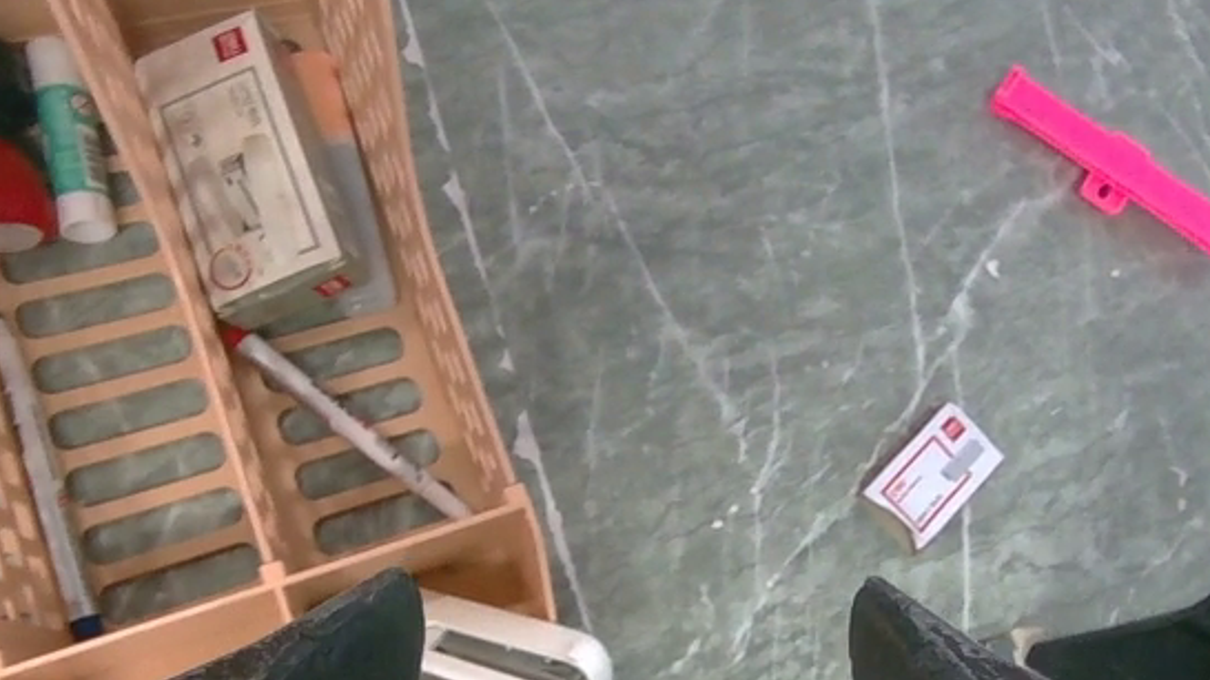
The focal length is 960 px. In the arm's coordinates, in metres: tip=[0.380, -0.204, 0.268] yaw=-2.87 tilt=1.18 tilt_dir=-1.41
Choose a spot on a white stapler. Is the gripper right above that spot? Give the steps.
White stapler: pixel (515, 672)
Where the gripper would land: (519, 672)
Error right in the image: about -0.001 m
Error up in the image: about 0.000 m
Image right, in the arm's axes = (cos(yaw), sin(yaw)) = (cos(-2.87), sin(-2.87)) = (-0.963, -0.268)
Image up, in the arm's axes = (-sin(yaw), cos(yaw)) = (0.268, -0.963)
Move = error right * image right + error up * image up = -0.001 * (-0.963, -0.268) + 0.000 * (0.268, -0.963) = (0.001, 0.000) m
New position = tip + move = (0.380, -0.204) + (0.001, 0.000) = (0.381, -0.204) m
Length of the move = sqrt(0.001^2 + 0.000^2) = 0.001 m
Lined up (within 0.02 m)? 0.001 < 0.02, so yes
